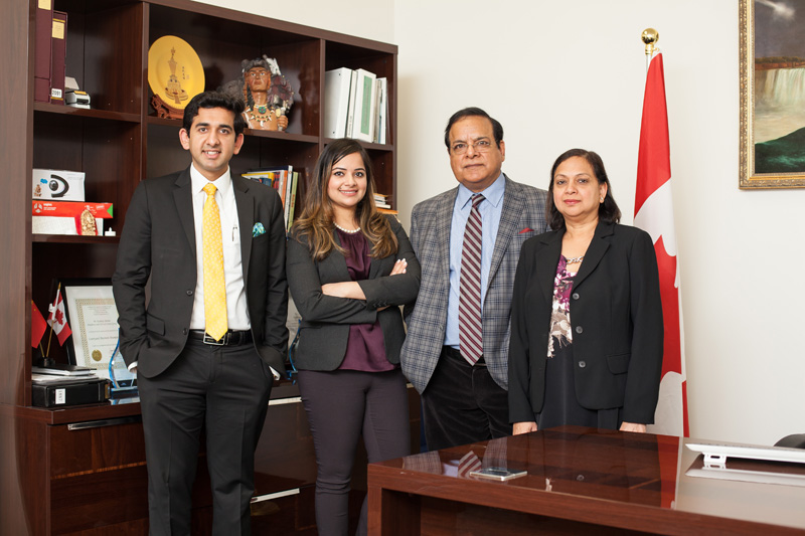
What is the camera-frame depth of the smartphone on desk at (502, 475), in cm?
143.4
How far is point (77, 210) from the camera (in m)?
2.826
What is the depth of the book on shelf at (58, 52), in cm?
277.3
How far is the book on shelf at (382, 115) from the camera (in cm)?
383.0
